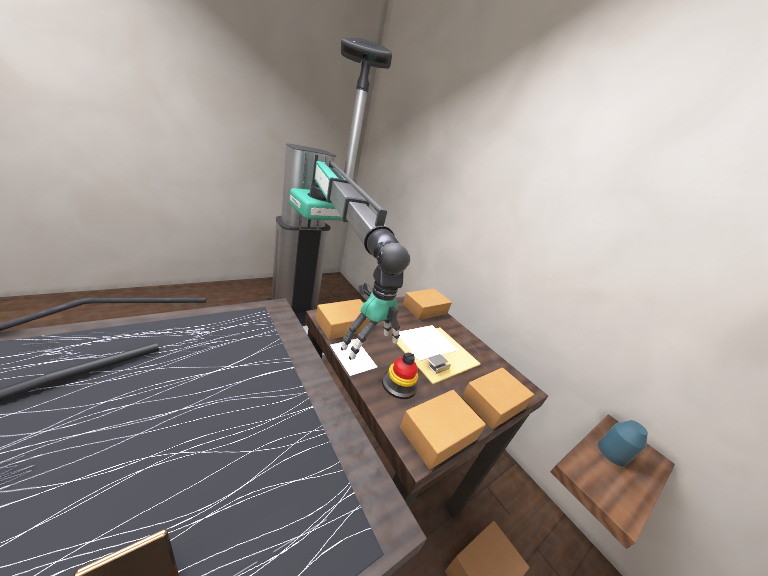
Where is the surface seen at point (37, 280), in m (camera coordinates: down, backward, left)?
(-0.045, -1.713, 2.057)

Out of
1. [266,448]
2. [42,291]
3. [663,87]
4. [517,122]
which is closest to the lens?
[266,448]

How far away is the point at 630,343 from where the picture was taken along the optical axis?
107.6 centimetres

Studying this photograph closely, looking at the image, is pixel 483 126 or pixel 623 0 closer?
pixel 623 0

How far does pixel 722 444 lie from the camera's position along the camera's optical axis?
2.994 feet

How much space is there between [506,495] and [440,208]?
1528mm

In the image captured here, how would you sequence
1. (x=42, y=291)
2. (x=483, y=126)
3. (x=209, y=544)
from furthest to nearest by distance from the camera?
(x=42, y=291) → (x=483, y=126) → (x=209, y=544)

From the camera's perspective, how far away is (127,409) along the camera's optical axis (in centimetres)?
56.5

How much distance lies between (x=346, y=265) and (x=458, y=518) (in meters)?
2.093

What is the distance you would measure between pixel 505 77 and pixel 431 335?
4.182 feet

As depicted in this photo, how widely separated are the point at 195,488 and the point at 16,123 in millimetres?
2045

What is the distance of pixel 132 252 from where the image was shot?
1.896m

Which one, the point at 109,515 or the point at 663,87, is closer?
the point at 109,515

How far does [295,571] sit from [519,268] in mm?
1349

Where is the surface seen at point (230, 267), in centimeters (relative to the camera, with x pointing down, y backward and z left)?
(-16.3, -229.7, 122.1)

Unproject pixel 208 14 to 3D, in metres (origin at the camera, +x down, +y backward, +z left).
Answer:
(-1.461, -1.542, 0.938)

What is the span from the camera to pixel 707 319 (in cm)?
91.2

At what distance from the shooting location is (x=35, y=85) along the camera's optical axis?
53.51 inches

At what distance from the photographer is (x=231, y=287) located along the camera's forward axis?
226.7 cm

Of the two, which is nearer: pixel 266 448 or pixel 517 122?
pixel 266 448

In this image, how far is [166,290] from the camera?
2055mm

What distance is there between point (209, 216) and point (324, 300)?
1.024 metres

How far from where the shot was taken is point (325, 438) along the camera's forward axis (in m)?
0.606
